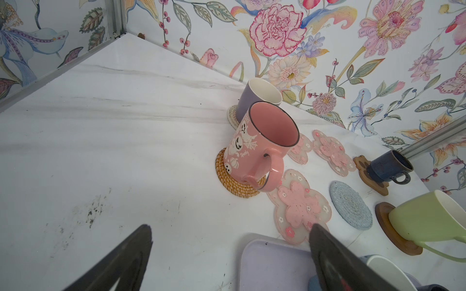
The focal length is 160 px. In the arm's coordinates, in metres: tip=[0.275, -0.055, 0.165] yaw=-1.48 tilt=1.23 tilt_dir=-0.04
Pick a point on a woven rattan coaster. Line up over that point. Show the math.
Woven rattan coaster: pixel (227, 181)
Where the gripper would land: (184, 271)
Gap right in the picture ≈ 0.054 m
Gap up in the picture ≈ 0.124 m
Picture right, in the arm's axes = (cos(yaw), sin(yaw)) = (cos(-1.48), sin(-1.48)) = (0.091, -0.996)
Picture up, in the arm's axes = (-sin(yaw), cos(yaw)) = (0.996, 0.091)
Move = gap right × picture right + gap up × picture up = 0.054 × (0.091, -0.996) + 0.124 × (0.996, 0.091) = (0.128, -0.042) m
Goal = tip + move = (0.275, -0.055) + (0.128, -0.042) = (0.403, -0.097) m
Length of the move = √(0.128² + (-0.042)²) = 0.135 m
Lined up before moving (within 0.02 m)? 0.135 ≥ 0.02, so no
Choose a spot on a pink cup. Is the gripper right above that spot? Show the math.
Pink cup: pixel (254, 155)
Where the gripper would land: (184, 271)
Gap right in the picture ≈ 0.065 m
Gap up in the picture ≈ 0.122 m
Picture right, in the arm's axes = (cos(yaw), sin(yaw)) = (cos(-1.48), sin(-1.48)) = (0.091, -0.996)
Picture up, in the arm's axes = (-sin(yaw), cos(yaw)) = (0.996, 0.091)
Move = gap right × picture right + gap up × picture up = 0.065 × (0.091, -0.996) + 0.122 × (0.996, 0.091) = (0.127, -0.054) m
Goal = tip + move = (0.275, -0.055) + (0.127, -0.054) = (0.402, -0.109) m
Length of the move = √(0.127² + (-0.054)²) = 0.138 m
Lined up (within 0.02 m)? 0.138 ≥ 0.02, so no
